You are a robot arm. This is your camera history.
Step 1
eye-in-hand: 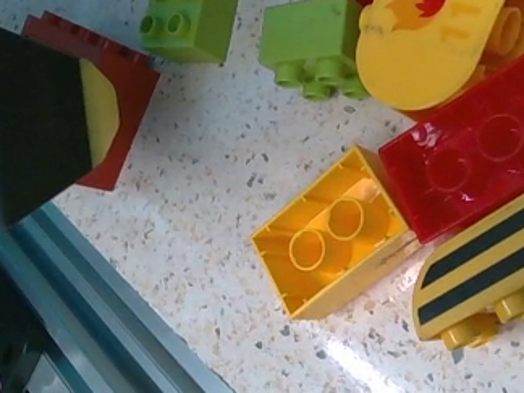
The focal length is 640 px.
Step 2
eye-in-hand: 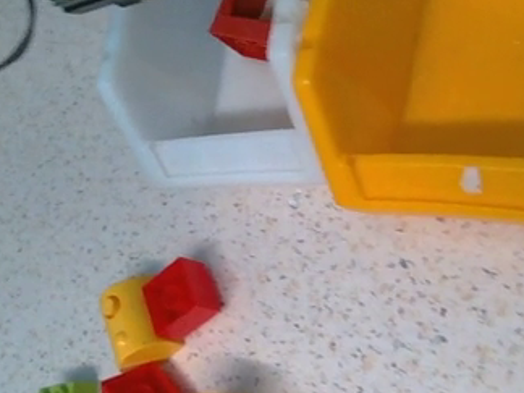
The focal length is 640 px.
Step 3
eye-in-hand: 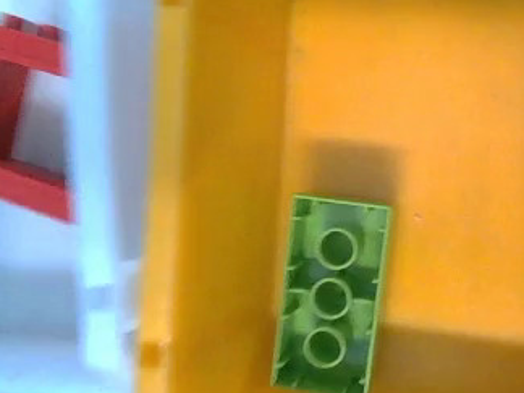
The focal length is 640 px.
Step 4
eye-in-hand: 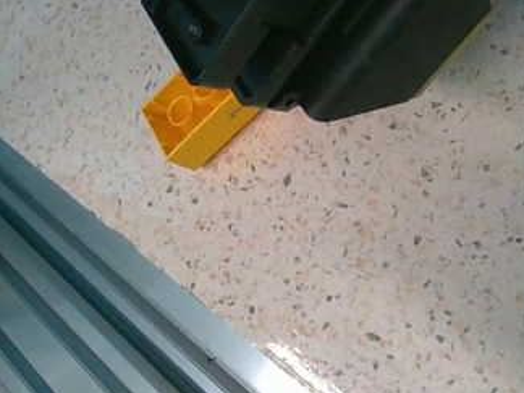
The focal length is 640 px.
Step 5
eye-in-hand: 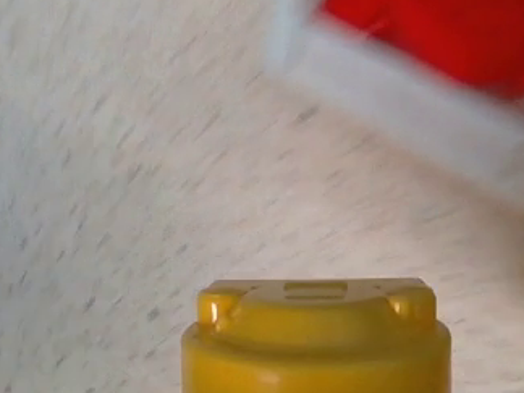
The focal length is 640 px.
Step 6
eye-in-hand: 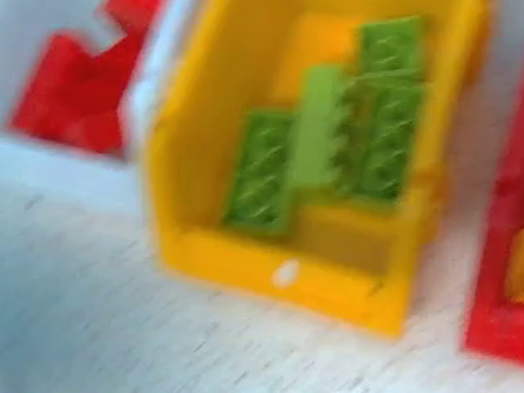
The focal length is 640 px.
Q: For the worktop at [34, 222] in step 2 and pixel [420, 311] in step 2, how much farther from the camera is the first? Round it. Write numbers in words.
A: twenty centimetres
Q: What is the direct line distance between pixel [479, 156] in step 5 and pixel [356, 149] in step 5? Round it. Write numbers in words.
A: six centimetres
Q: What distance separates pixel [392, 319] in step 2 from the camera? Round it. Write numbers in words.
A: twenty-eight centimetres
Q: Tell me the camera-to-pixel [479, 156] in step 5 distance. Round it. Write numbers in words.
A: twenty-one centimetres
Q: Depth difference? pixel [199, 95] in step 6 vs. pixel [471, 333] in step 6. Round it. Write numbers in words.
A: four centimetres
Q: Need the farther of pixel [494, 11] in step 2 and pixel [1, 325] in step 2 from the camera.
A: pixel [1, 325] in step 2
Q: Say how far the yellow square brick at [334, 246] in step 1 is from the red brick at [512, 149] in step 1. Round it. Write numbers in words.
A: six centimetres
